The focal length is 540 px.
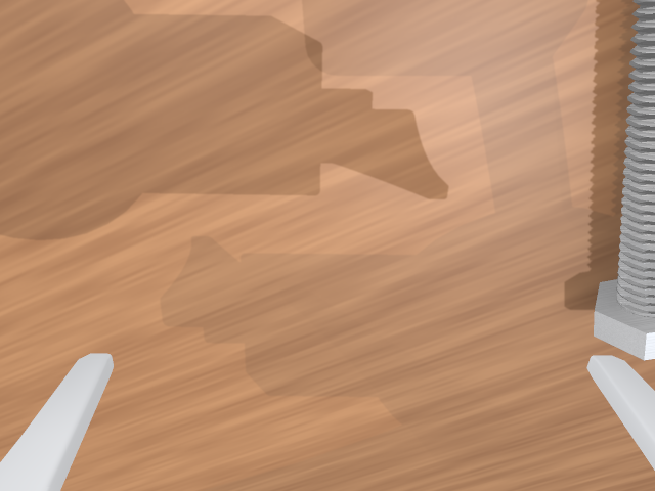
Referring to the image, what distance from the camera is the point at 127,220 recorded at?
0.149 metres

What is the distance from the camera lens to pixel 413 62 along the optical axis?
0.436 feet

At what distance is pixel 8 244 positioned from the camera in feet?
0.498

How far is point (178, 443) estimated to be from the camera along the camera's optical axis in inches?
7.49

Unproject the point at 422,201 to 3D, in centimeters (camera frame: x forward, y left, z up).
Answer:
(15.0, -2.6, 1.2)

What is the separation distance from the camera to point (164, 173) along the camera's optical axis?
14.3 centimetres

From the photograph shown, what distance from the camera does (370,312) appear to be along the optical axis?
166 millimetres

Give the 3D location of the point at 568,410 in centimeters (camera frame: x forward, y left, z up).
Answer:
(18.8, -8.2, -5.6)

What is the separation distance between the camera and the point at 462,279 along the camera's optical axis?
16.2 cm

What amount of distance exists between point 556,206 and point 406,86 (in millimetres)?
54

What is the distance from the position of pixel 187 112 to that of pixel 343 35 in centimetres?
4.3

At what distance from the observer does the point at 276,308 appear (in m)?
0.165

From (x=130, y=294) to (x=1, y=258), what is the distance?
0.038 m

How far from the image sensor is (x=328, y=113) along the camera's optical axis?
5.42 inches

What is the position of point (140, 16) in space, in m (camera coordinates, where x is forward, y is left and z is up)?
(0.125, 0.044, 0.054)

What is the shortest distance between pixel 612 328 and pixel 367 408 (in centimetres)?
7.9

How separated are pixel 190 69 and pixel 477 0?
0.070 meters
